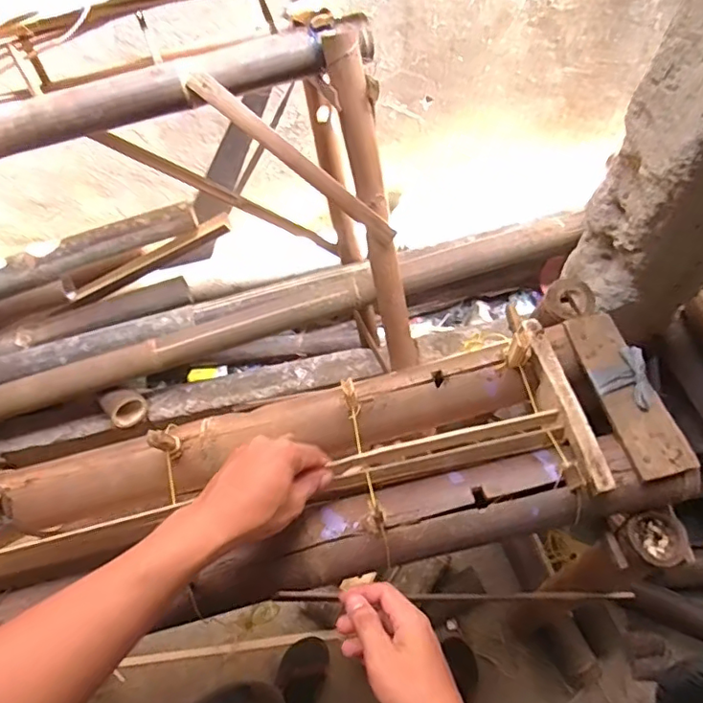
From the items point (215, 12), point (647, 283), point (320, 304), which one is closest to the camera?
point (647, 283)

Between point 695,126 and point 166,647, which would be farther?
point 166,647

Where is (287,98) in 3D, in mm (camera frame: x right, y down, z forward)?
(-136, -540, 1195)

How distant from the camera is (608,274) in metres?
0.77

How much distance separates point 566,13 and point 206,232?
88.5cm

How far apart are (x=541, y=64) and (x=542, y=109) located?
135 millimetres

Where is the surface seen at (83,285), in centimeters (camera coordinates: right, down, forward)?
(-63.3, -15.5, 132.4)

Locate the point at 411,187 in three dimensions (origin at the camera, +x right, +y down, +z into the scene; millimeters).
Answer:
(160, -440, 1501)

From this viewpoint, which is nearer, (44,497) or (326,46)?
(44,497)

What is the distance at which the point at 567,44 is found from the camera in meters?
1.20

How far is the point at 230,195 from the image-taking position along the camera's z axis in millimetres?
1270

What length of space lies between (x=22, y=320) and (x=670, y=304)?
1314 mm

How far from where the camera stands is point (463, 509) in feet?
1.75

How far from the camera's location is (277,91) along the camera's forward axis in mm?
1185

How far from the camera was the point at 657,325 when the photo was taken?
84.6 centimetres

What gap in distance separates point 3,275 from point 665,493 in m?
1.29

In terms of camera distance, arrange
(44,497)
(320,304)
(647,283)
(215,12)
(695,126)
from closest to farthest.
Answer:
(695,126) → (44,497) → (647,283) → (215,12) → (320,304)

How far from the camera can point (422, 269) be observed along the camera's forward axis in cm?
117.6

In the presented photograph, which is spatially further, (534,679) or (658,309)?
(534,679)

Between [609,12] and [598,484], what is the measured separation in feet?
3.54

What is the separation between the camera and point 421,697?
42.0cm

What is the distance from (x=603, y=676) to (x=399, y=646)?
1115 millimetres

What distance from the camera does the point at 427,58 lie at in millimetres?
1171
